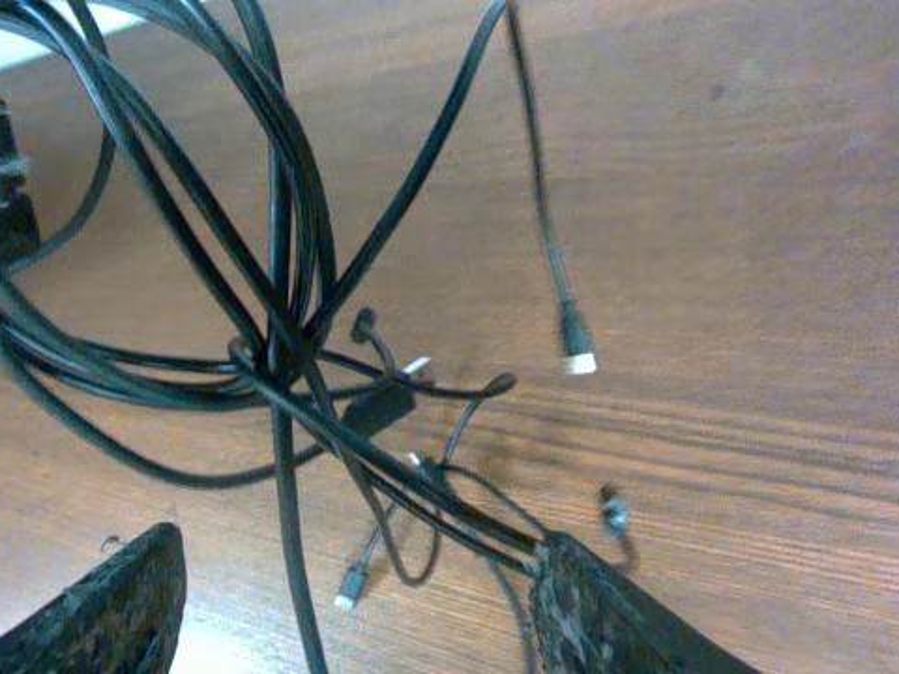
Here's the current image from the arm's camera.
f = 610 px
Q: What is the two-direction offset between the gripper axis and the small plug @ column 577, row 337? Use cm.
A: Go 10.8 cm right and 6.0 cm down.
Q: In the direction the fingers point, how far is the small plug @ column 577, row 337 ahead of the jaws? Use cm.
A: Roughly 21.3 cm ahead of the tips.
